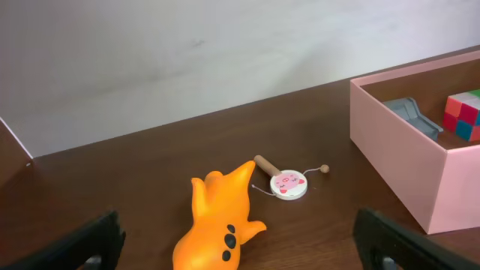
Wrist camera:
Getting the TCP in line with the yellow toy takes 2.9 cm left and 11.3 cm down.
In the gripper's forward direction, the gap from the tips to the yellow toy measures 7.9 cm.
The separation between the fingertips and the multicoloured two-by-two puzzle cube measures 39.5 cm.
